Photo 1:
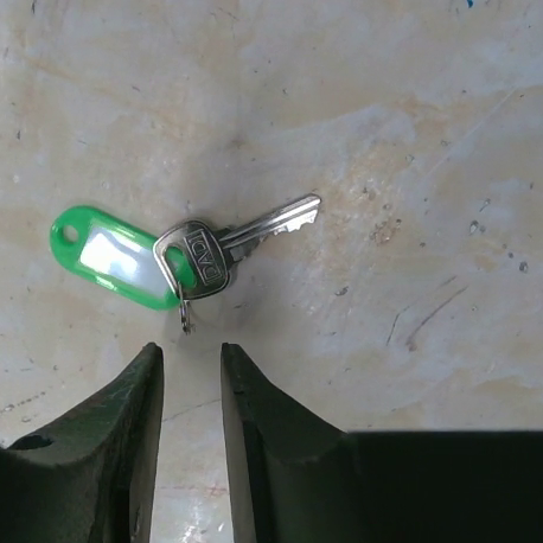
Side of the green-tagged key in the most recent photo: left.
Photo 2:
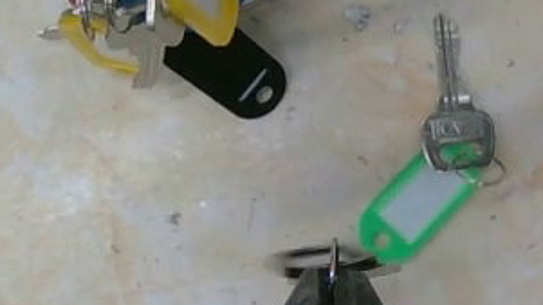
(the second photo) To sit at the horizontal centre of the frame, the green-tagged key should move left.
